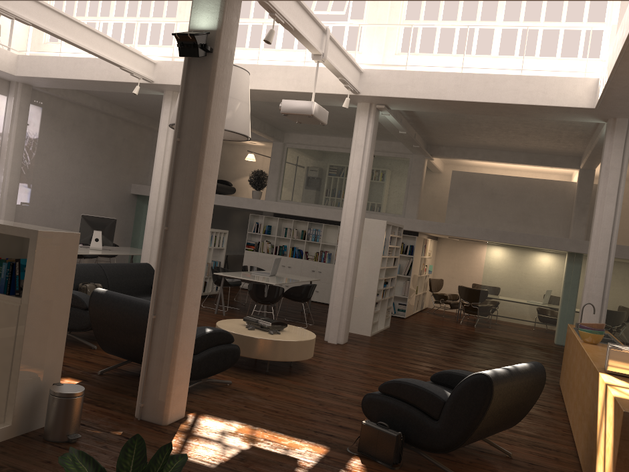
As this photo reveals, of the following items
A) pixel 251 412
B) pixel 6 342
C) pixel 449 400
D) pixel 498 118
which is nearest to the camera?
pixel 6 342

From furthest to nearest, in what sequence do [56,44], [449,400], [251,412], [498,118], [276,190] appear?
[276,190] → [56,44] → [498,118] → [251,412] → [449,400]

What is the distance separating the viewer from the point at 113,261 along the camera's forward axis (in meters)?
20.4

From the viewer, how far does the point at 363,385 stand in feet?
29.9

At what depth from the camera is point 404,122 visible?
1475 cm

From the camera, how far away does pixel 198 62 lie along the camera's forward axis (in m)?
6.26

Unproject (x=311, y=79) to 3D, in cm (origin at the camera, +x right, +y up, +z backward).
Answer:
(-5, 314, -1186)

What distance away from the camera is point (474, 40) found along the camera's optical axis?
11958 mm

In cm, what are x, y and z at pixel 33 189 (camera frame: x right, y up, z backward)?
(-790, 131, -1670)

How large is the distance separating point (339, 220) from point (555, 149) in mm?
6390

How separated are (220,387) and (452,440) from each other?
11.1 ft

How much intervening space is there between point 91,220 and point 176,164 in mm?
10227

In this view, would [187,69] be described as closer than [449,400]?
No

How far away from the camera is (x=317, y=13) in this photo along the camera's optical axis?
12861mm

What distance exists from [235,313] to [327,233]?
5.61 metres

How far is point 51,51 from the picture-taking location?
51.0 feet

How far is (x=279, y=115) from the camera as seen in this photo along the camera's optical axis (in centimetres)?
1682

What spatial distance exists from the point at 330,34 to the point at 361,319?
6.76m

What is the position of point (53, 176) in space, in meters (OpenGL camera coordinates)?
(-7.61, 1.75, -17.32)

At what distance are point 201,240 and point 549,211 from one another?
1370 cm

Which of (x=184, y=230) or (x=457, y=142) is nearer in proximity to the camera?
(x=184, y=230)

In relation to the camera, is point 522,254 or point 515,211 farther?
point 515,211

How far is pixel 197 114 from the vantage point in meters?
6.24
